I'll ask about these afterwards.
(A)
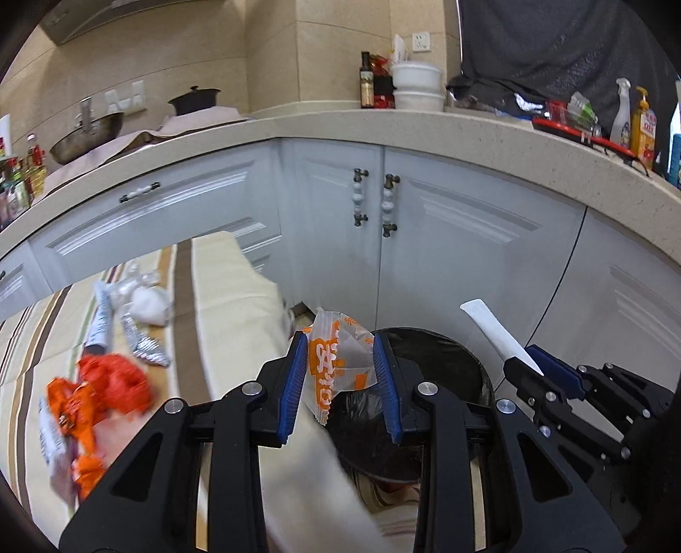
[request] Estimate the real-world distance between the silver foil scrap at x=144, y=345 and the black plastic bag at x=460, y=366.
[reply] around 44.4 cm
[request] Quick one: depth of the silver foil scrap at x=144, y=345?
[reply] around 19.0 cm
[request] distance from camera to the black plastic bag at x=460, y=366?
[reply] around 39.3 cm
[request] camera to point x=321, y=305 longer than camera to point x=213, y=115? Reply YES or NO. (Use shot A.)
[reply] YES
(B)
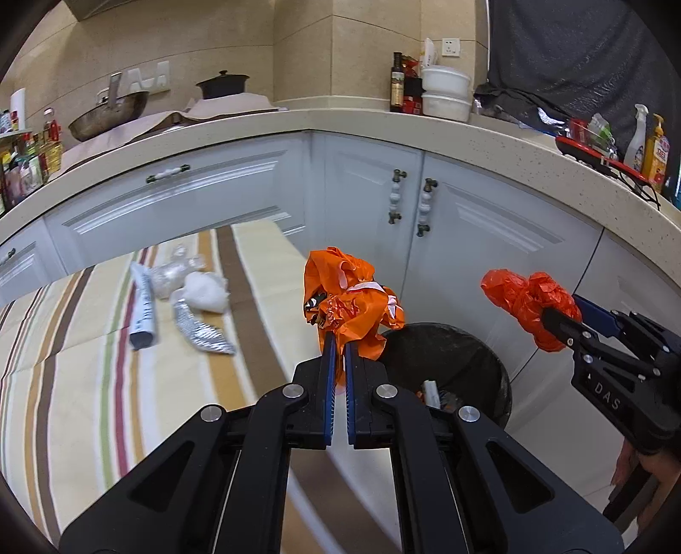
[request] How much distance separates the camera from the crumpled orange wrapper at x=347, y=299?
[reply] around 13.1 cm
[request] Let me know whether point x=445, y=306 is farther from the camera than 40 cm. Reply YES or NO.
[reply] YES
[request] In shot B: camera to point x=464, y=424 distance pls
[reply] around 6.1 cm
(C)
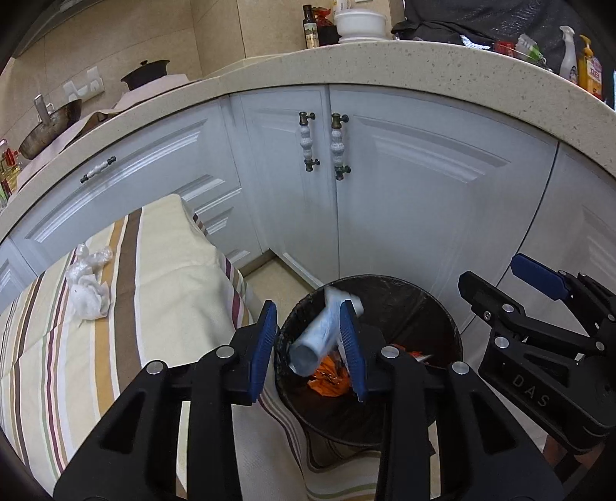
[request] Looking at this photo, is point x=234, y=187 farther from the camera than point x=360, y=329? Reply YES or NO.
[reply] YES
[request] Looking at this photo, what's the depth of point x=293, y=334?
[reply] around 34.9 cm
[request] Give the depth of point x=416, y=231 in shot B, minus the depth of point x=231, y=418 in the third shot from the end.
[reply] 46.0 cm
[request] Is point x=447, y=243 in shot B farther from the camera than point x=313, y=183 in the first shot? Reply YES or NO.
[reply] NO
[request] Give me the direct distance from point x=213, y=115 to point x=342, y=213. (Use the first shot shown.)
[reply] around 54.5 cm
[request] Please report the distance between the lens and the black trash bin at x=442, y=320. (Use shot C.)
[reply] around 31.5 cm
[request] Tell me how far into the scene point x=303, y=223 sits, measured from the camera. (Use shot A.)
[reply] around 76.5 cm
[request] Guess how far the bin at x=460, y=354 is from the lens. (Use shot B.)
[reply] around 44.6 cm
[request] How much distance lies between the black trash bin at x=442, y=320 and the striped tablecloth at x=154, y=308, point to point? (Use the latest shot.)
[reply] around 37.5 cm
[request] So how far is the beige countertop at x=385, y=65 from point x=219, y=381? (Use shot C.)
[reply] around 31.4 cm
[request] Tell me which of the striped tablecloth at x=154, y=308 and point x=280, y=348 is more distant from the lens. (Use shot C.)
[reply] point x=280, y=348
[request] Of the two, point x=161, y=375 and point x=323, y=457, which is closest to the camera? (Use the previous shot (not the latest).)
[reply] point x=323, y=457
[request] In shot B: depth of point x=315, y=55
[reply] around 68.0 cm
